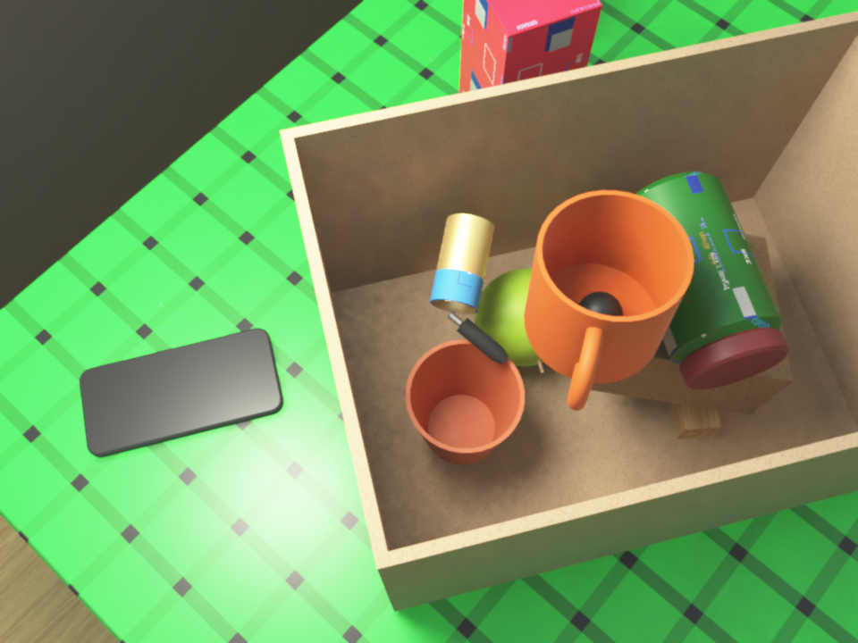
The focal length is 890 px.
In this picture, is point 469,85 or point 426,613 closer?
point 426,613

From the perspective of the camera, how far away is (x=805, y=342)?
0.71 m

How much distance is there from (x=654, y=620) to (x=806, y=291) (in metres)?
0.28

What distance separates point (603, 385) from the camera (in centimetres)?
62.5

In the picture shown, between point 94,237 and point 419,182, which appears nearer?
point 419,182

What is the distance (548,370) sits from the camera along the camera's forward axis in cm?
69.9

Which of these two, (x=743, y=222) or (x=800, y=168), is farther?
(x=743, y=222)

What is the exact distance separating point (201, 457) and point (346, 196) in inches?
9.19

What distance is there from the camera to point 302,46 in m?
1.31

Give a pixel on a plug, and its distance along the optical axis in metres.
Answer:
(479, 338), 0.607 metres

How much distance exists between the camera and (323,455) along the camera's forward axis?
2.217ft

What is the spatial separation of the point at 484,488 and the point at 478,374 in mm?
86

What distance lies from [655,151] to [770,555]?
0.997ft

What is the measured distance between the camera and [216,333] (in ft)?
2.35

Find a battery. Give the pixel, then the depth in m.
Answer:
[462, 263], 0.591 m

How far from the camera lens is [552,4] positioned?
586 mm

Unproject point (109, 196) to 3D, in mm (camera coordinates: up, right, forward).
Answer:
(167, -424, 1186)

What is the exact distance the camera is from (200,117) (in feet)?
4.04

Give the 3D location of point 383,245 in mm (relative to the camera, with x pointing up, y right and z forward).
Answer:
(58, -34, 674)
